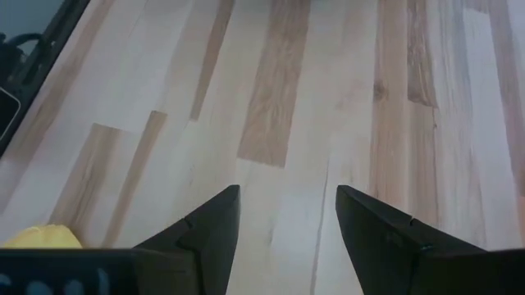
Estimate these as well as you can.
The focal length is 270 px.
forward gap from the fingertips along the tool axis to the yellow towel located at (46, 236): 6 centimeters
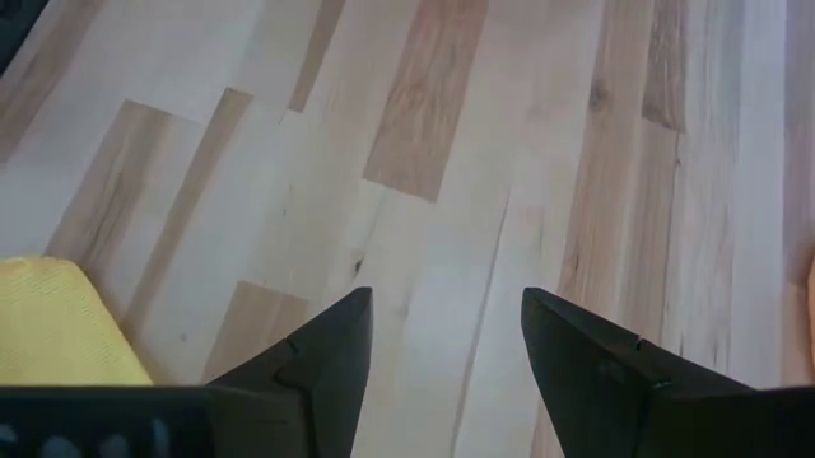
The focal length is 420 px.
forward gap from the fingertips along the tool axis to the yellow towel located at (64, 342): 6 centimeters
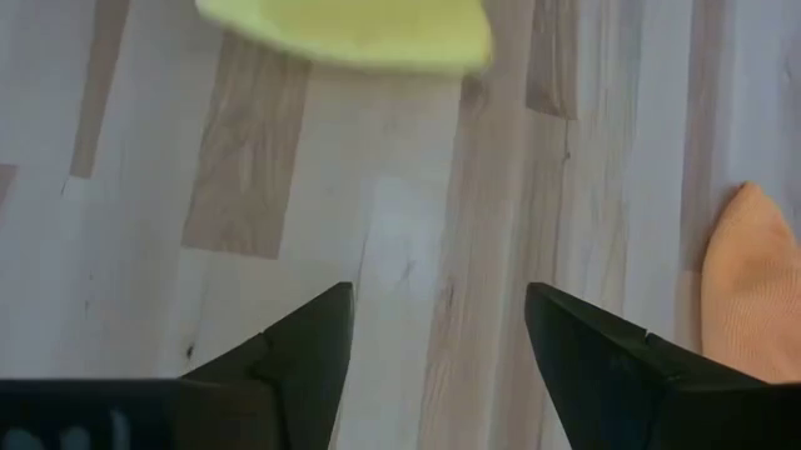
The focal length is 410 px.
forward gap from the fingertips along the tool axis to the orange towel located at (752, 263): 15 centimeters
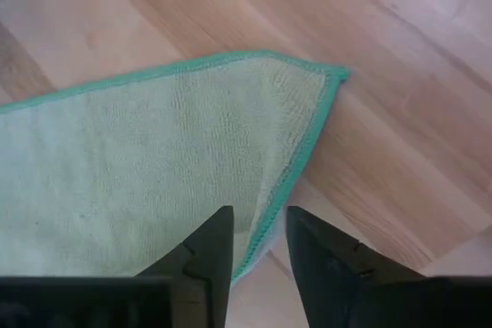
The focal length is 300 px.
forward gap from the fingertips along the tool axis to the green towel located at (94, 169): 11 centimeters
